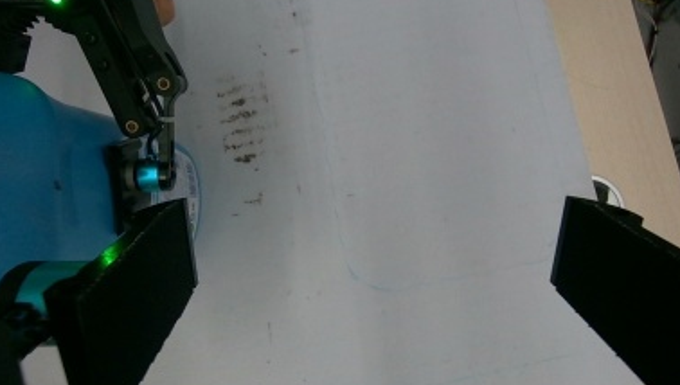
Q: the depth at the point at (x=554, y=108)?
A: 8.1 centimetres
B: 4.1 centimetres
C: 16.0 centimetres
D: 31.8 centimetres
A: D: 31.8 centimetres
Q: the point at (x=675, y=180) vs the point at (x=81, y=277), which is further away
A: the point at (x=81, y=277)
B: the point at (x=675, y=180)
A: B: the point at (x=675, y=180)
Q: Please tell me the depth of the point at (x=574, y=328) as seen from the camera.
A: 17.6 centimetres
B: 10.5 centimetres
C: 29.5 centimetres
A: C: 29.5 centimetres
Q: How far back from the lens is the point at (x=42, y=209)?
A: 2.8 centimetres
B: 6.0 centimetres
C: 27.6 centimetres
D: 12.9 centimetres
A: D: 12.9 centimetres
